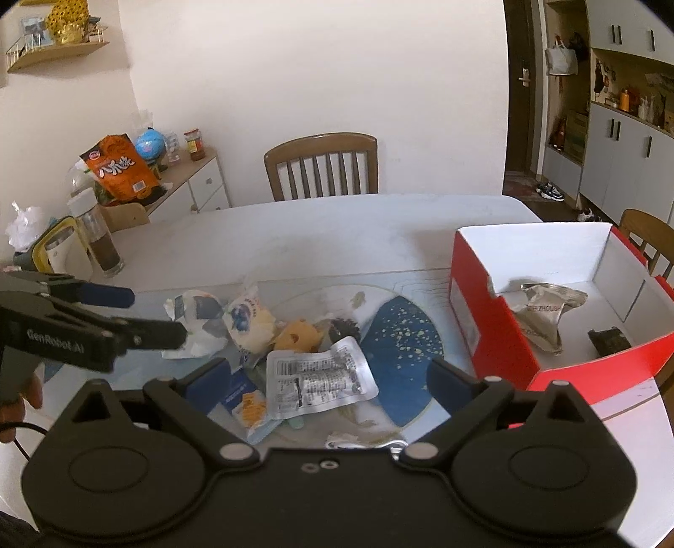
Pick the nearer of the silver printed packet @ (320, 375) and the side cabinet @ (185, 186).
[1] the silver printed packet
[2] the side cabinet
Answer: 1
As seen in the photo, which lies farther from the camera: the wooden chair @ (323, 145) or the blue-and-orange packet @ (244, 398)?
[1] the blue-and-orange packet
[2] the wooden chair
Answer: 2
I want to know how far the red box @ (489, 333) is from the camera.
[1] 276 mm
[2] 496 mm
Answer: 1
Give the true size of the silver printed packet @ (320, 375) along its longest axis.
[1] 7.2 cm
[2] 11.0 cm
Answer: 2
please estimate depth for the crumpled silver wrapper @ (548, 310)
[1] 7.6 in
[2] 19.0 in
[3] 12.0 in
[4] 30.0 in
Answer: 3
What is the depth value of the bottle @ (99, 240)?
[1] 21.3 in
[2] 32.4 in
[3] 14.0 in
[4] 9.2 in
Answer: 1
